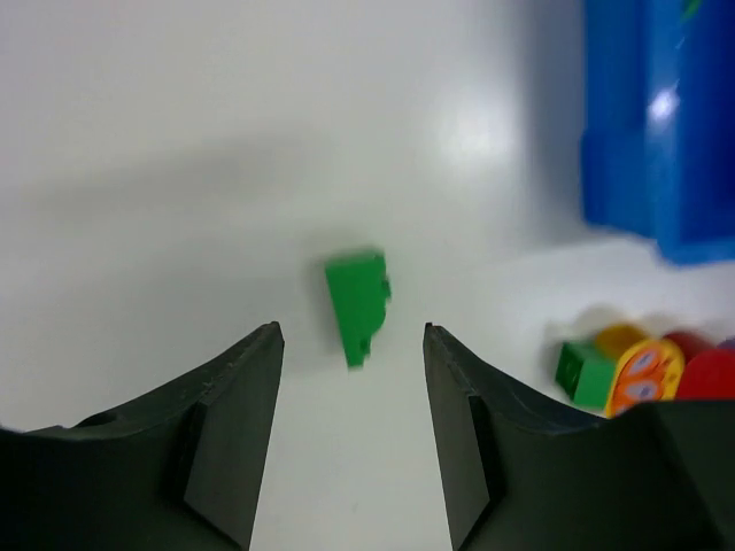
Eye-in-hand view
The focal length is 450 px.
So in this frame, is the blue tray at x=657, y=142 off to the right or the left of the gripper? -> Right
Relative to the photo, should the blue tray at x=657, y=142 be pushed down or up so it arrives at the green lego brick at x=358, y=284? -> Down
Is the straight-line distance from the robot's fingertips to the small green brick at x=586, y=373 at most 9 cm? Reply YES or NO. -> NO
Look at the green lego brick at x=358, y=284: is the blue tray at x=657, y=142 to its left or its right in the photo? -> Right
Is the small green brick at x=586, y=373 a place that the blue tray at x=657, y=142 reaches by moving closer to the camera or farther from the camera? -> Farther
